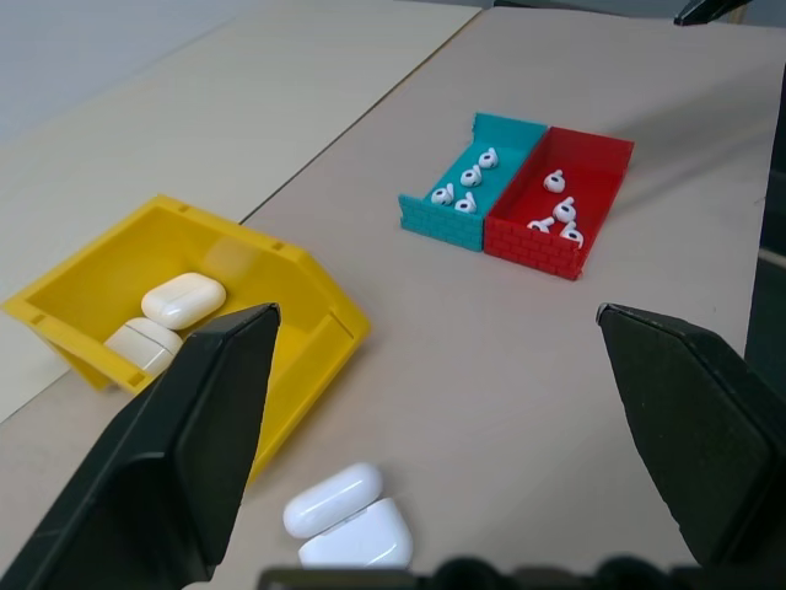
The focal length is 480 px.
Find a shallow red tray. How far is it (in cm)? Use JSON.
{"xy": [591, 160], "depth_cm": 40.5}
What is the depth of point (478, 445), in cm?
25.7
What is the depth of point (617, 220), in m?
0.36
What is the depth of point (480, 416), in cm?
26.8
